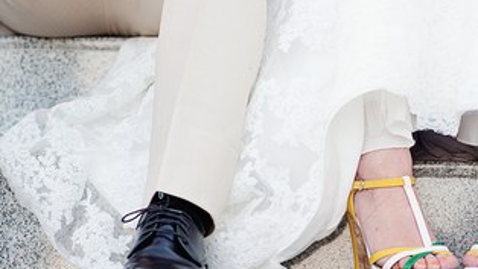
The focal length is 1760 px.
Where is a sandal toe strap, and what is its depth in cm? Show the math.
Pixel: (410, 256)
Endpoints: (369, 260), (449, 250)
Apparent size = sqrt((449 - 369)^2 + (260 - 250)^2) = 81 px
Actual size: about 9.2 cm
Depth = focal length * actual size / apparent size = 1760 * 9.2 / 81 = 199.9 cm
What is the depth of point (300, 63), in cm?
209.0
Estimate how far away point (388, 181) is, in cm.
204.6
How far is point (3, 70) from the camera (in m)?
2.438
